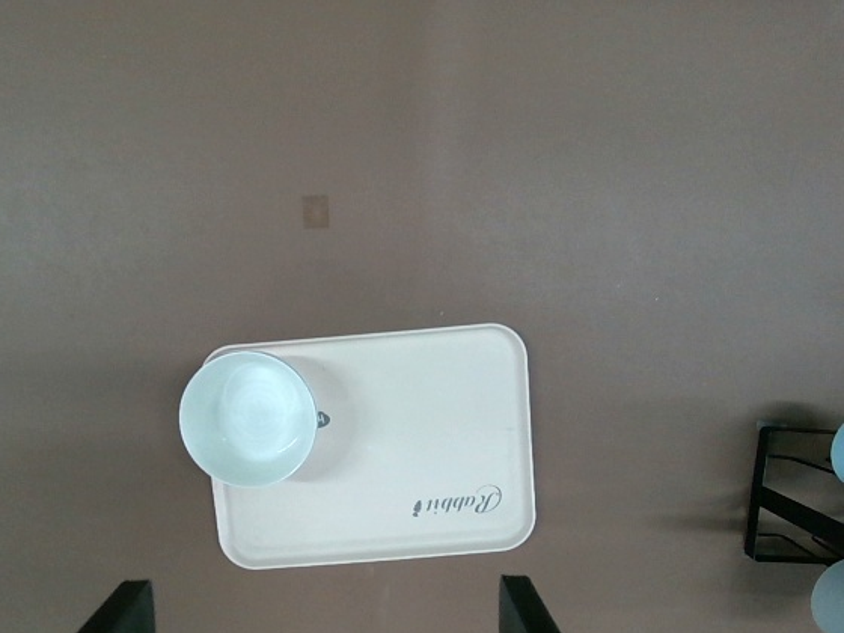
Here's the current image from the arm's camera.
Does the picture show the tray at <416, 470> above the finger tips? yes
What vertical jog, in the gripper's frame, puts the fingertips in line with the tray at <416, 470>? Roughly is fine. down by 3 in
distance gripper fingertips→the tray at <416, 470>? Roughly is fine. 16 in
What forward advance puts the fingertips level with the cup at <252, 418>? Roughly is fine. 15 in
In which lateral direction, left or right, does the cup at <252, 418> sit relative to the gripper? left
